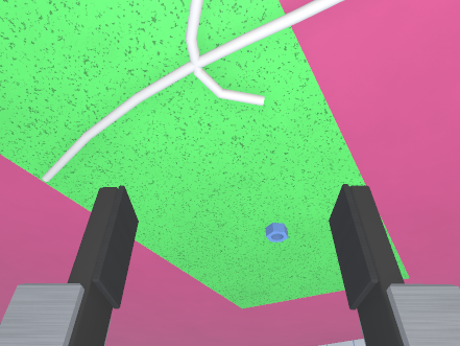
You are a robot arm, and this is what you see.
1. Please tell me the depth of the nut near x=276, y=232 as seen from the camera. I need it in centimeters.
Around 31.5 cm.
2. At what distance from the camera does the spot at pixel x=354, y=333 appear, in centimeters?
Around 57.9 cm.
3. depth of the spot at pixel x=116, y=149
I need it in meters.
Around 0.250 m.
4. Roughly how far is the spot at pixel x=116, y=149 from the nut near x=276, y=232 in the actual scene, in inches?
Around 6.6 in.
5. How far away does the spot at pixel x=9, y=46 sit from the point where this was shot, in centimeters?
Around 18.9 cm.
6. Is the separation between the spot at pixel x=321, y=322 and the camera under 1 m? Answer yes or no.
Yes.
